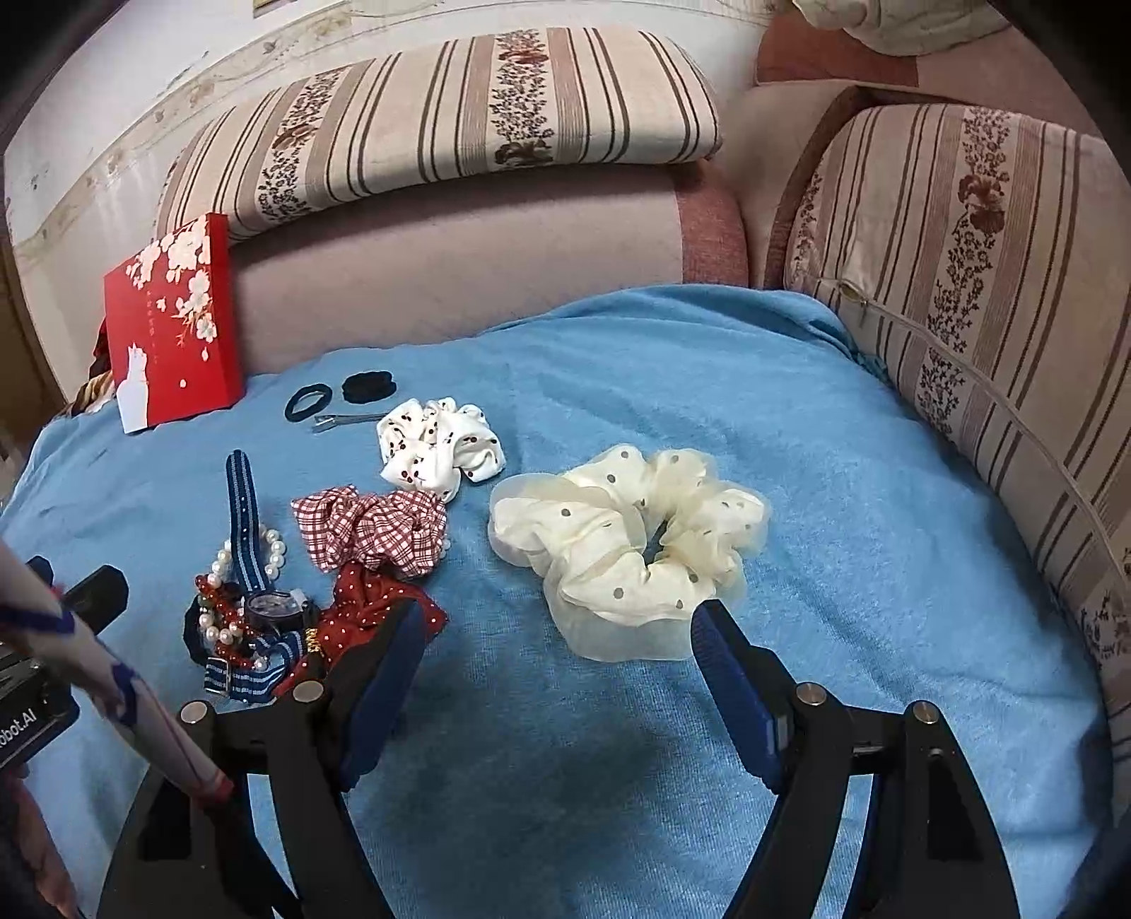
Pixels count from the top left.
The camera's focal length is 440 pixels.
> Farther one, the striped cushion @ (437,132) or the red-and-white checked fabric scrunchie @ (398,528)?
striped cushion
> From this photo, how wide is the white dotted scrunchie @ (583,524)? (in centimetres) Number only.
10.9
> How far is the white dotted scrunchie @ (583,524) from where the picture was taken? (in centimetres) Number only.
17.3
